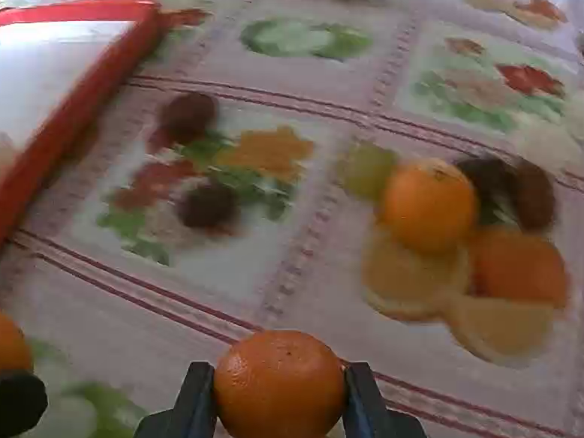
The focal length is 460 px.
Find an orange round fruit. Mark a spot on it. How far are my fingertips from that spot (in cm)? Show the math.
Where the fingertips would meet: pixel (277, 384), depth: about 12.9 cm
Orange round fruit: pixel (278, 385), depth: about 10.3 cm
Forward = object depth - fingertip depth = 10.3 - 12.9 = -2.6 cm
Right of the fingertips: about 0.0 cm
Down from the fingertips: about -0.7 cm
Straight-line distance = sqrt(forward^2 + right^2 + down^2) = sqrt((-2.6)^2 + 0.0^2 + (-0.7)^2) = 2.7 cm
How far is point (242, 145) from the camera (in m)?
0.221
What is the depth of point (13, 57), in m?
0.314
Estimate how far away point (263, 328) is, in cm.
16.9
